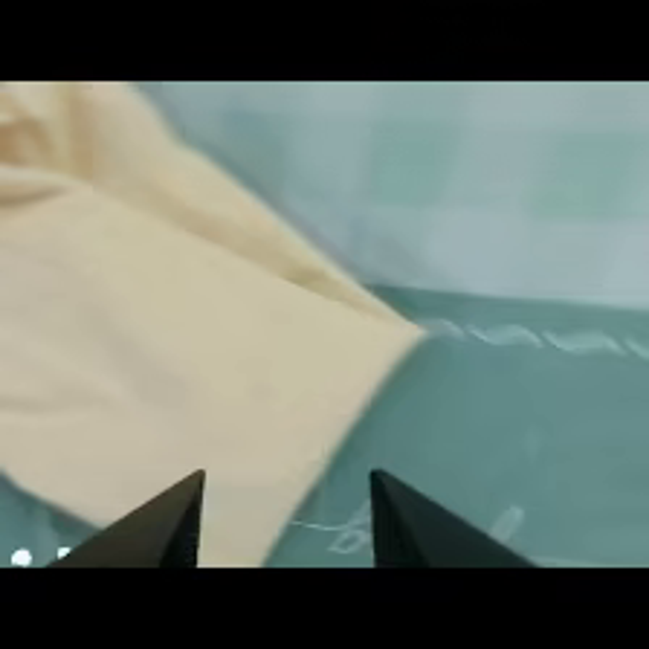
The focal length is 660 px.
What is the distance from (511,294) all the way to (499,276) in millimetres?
10

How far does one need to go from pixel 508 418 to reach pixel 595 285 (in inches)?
3.03

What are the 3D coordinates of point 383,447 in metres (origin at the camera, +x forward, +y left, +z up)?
(0.364, -0.056, -0.048)

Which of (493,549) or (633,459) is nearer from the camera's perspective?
(493,549)

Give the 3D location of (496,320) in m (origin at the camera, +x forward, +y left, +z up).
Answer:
(0.333, -0.108, 0.020)

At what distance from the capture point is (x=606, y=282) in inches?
12.32

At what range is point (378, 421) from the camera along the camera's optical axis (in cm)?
36.2

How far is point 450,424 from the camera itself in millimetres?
350

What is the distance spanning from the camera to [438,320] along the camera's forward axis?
34.2cm

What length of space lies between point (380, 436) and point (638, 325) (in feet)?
0.45

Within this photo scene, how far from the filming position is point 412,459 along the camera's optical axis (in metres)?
0.36

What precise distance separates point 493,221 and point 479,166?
27 mm

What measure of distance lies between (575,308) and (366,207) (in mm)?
114

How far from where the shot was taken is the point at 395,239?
13.43 inches

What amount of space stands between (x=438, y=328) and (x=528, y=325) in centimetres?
4.3

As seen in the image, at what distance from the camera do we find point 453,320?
0.34 m

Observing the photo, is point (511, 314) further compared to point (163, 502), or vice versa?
point (511, 314)

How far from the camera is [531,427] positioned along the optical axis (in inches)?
13.26

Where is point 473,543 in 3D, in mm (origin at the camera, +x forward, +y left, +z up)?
(143, -41, -39)

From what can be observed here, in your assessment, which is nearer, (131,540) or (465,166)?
(131,540)

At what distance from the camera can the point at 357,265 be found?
0.35 metres
